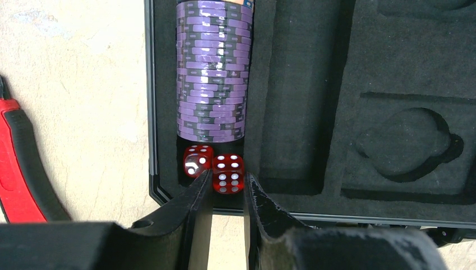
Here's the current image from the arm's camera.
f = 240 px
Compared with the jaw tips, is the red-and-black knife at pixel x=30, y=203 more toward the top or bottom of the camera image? Bottom.
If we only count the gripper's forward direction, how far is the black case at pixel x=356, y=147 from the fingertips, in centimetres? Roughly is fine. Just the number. 2
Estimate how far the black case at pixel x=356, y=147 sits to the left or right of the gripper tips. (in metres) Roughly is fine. 0.08 to the right
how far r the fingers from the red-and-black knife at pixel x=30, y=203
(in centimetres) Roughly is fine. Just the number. 17
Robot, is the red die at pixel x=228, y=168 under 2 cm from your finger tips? Yep.
